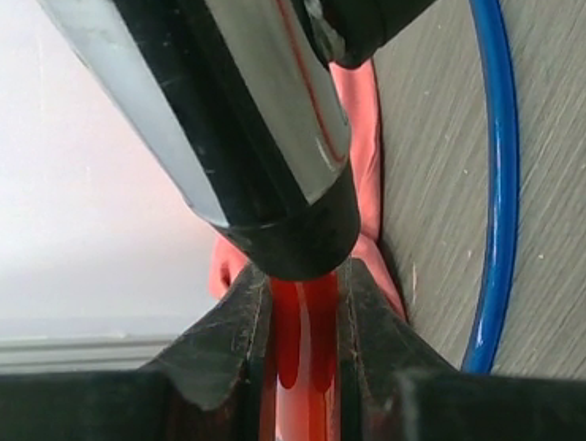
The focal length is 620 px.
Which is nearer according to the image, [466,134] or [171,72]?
[171,72]

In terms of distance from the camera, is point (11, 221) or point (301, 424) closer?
point (301, 424)

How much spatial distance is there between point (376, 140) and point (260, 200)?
0.334m

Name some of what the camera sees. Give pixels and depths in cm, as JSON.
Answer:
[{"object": "chrome lock cylinder", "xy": [184, 53], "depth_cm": 6.4}]

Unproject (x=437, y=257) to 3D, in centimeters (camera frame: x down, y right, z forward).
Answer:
(2.0, 8.1, 34.4)

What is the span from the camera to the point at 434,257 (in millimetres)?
348

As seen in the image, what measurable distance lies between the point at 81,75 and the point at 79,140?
0.250ft

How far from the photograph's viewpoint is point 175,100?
69 millimetres

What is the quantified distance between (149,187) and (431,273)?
449 mm

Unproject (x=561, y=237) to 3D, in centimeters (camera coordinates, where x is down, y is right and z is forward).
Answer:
(0.7, 11.0, 25.1)

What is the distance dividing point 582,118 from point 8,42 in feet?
1.717

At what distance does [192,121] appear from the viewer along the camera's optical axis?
71mm

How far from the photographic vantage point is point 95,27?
6.1cm

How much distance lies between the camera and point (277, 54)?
0.069 m

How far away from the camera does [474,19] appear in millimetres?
294

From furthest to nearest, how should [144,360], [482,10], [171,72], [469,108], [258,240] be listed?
[144,360] → [469,108] → [482,10] → [258,240] → [171,72]

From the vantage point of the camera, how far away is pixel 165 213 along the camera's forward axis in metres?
0.751

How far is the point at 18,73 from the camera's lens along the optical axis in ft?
1.966
